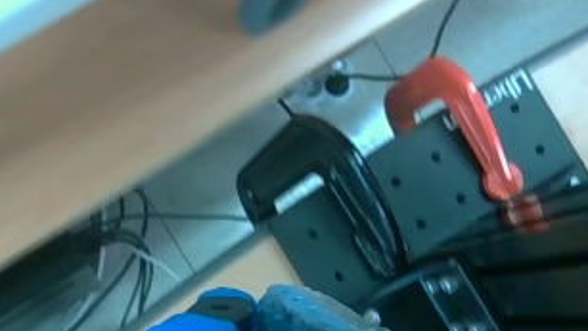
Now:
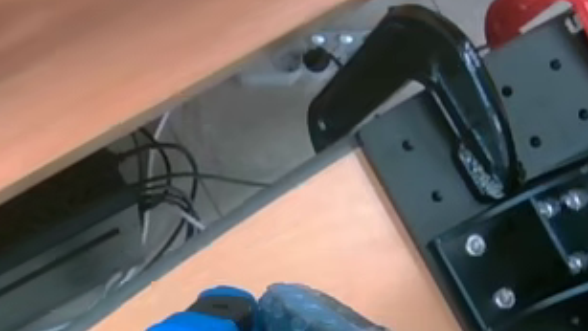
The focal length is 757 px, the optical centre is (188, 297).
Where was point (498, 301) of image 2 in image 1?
out of view
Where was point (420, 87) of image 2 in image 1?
[321, 182]
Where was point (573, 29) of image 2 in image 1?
[450, 126]
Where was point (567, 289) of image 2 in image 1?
out of view
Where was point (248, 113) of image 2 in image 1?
hidden
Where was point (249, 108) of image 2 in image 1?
hidden
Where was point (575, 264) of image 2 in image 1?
out of view
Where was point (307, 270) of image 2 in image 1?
out of view
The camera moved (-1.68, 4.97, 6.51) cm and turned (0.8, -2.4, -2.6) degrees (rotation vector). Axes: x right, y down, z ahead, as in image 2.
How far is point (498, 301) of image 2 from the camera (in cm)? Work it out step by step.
Same point in image 1: out of view, so can't triangulate
Depth by eye ~ 37.1 cm
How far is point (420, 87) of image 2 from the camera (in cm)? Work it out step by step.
Same point in image 1: (321, 182)
Lens distortion: small
Corrected for the turn = (321, 182) rotated by (-0.8, 2.4, 2.6) degrees = (359, 199)
Shift in y = 199 - 87 = 112 px
Pixels from centre = 199 - 297 = -98 px
Depth = (focal length * move down - pixels from centre * move ahead) / shift = (757 * 4.97 - (-98) * 6.51) / 112 = (3762.29 - (-637.98)) / 112 = 4400.27 / 112 = 39.3 cm
